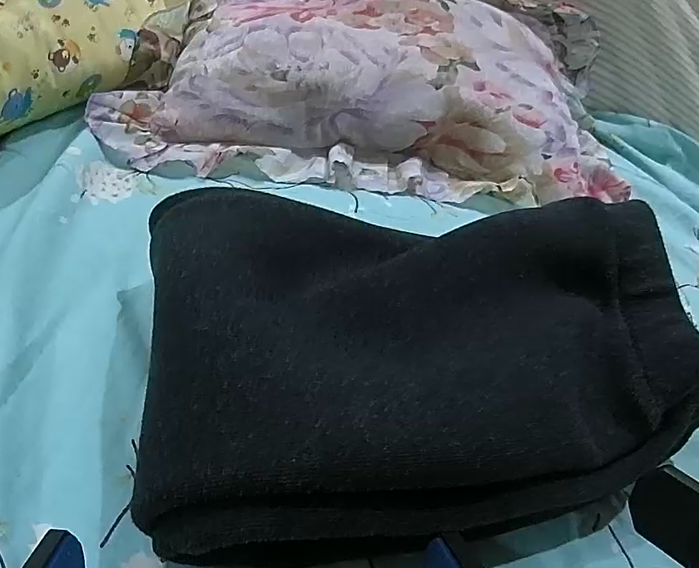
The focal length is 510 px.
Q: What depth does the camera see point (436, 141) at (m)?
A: 0.402
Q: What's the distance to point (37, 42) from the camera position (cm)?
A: 32.1
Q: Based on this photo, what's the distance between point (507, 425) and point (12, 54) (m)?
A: 0.399
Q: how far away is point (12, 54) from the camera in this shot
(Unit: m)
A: 0.303
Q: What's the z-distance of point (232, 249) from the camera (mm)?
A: 178
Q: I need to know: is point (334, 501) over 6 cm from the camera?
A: yep
